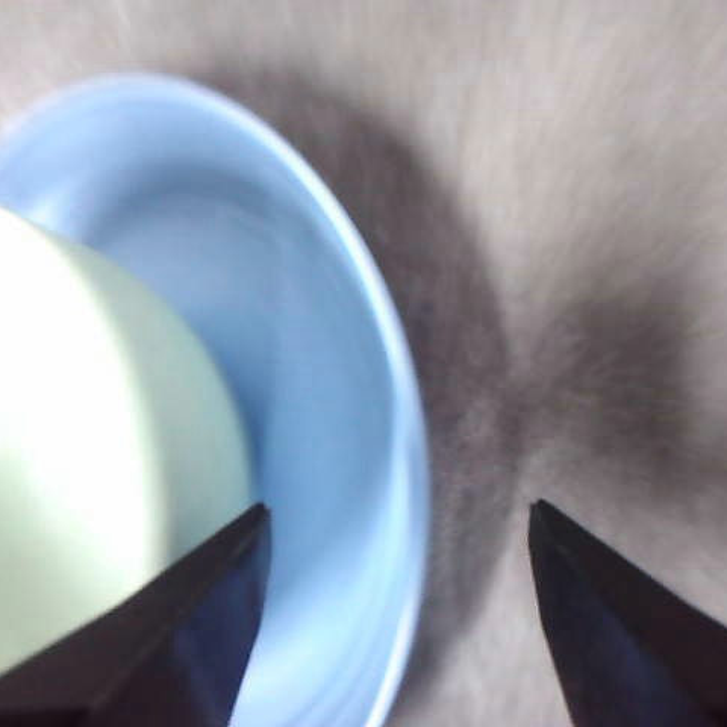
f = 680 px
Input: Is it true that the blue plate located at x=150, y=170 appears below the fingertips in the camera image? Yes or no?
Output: No.
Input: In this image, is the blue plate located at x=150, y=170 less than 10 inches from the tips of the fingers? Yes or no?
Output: Yes.
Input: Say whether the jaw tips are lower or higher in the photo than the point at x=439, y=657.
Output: Higher.
